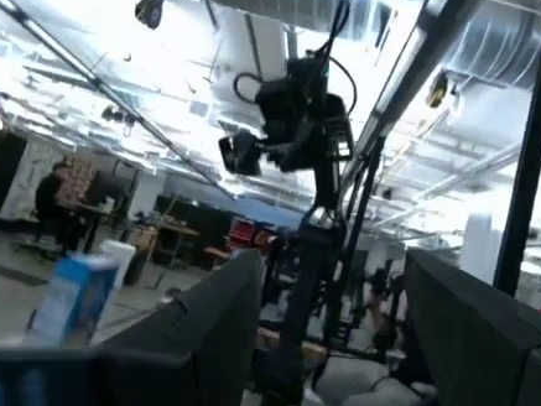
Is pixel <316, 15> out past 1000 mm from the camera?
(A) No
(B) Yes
B
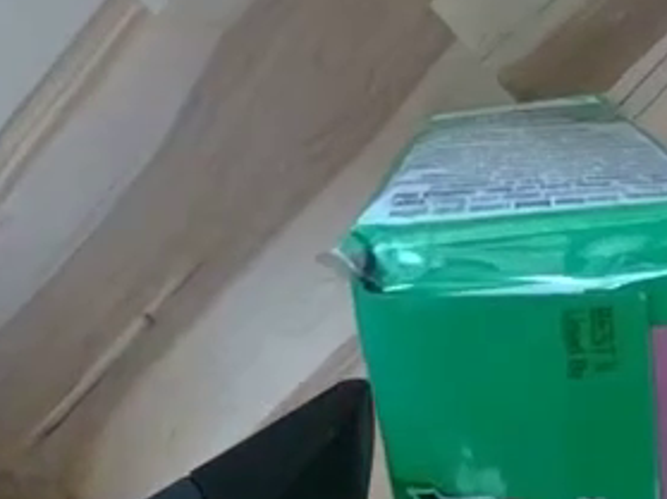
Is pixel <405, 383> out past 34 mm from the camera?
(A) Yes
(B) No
A
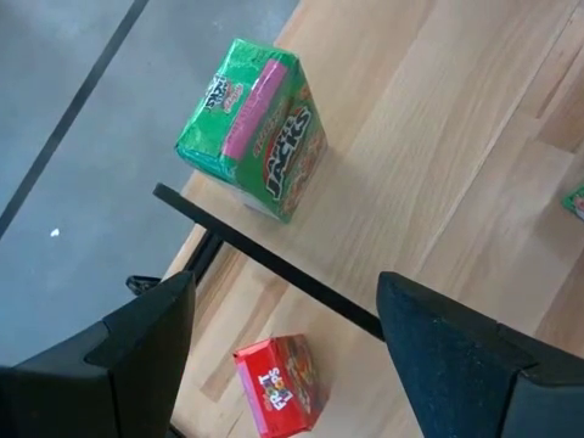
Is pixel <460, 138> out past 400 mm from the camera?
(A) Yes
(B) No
B
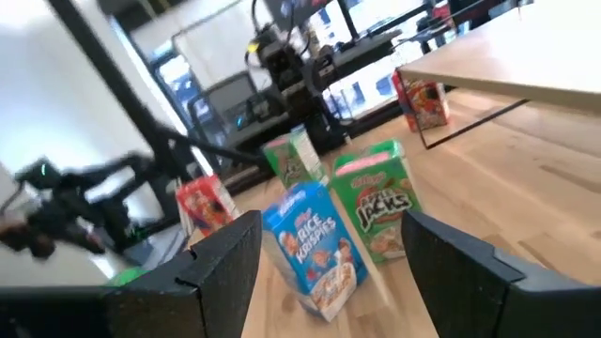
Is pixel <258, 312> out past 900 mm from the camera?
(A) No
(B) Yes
A
